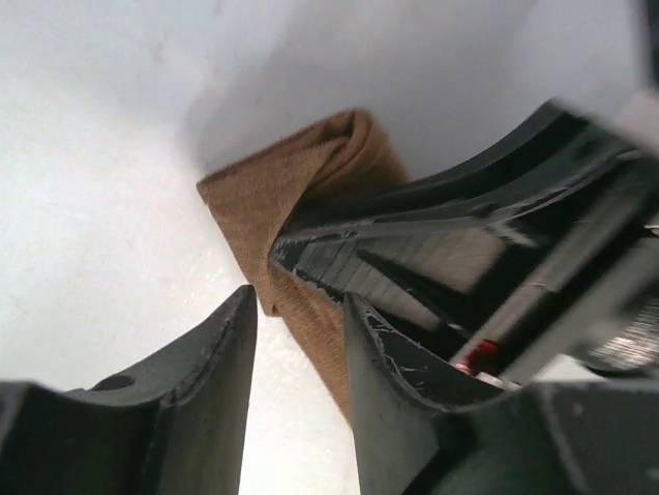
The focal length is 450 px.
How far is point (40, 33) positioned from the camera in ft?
0.506

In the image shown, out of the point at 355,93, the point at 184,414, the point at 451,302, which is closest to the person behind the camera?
the point at 184,414

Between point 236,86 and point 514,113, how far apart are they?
0.131m

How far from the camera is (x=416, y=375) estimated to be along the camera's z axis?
80mm

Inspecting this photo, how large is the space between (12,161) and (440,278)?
171mm

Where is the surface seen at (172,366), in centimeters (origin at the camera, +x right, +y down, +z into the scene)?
(-3.0, 2.3, 8.3)

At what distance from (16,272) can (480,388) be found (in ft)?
0.643

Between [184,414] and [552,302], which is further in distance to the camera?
[552,302]

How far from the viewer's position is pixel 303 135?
0.187 m

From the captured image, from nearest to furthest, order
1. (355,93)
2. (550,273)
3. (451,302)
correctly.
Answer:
(550,273), (451,302), (355,93)

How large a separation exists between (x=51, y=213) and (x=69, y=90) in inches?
2.03

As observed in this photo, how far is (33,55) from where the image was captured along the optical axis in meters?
0.156

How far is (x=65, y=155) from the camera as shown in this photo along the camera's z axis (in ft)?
0.564

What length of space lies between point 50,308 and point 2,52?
10.7 centimetres

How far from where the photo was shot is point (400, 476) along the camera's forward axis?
0.212 ft

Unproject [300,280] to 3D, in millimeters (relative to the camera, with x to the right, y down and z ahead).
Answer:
(-12, 13, 175)

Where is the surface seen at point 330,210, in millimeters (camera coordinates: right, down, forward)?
(0, -14, 170)

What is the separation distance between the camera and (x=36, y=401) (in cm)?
3.2

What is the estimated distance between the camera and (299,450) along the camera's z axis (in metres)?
0.267

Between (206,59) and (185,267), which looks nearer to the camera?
(206,59)

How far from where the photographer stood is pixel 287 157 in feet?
0.590

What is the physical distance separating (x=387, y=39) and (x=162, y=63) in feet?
0.303

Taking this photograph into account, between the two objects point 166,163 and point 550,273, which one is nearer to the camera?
point 550,273
